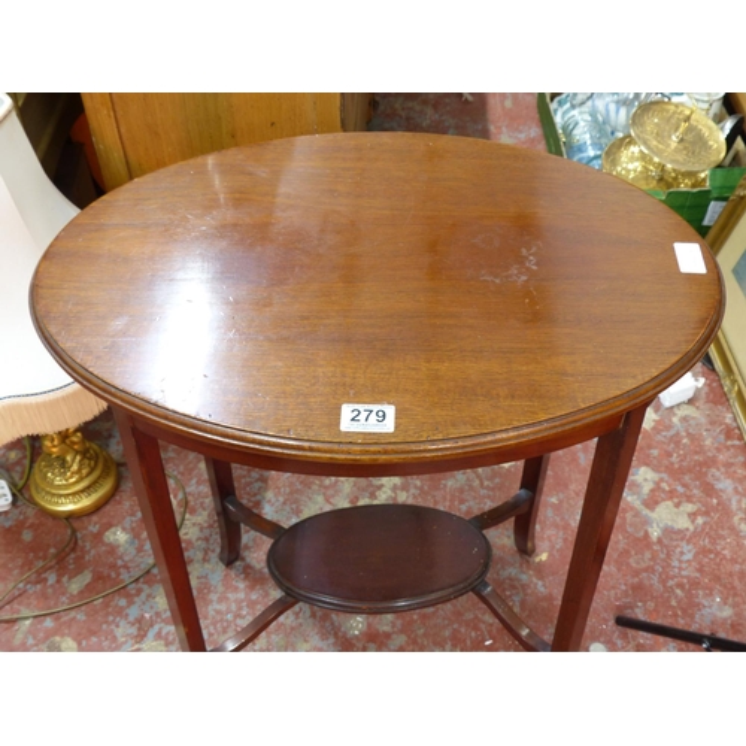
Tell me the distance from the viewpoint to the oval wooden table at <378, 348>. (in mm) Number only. 1175
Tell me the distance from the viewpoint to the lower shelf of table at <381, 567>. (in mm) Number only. 1413
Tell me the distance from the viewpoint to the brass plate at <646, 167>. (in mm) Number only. 1886
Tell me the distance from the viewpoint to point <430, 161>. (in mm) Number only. 1373
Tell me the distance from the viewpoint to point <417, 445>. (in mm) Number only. 1110
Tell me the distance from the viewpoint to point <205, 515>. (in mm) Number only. 1610
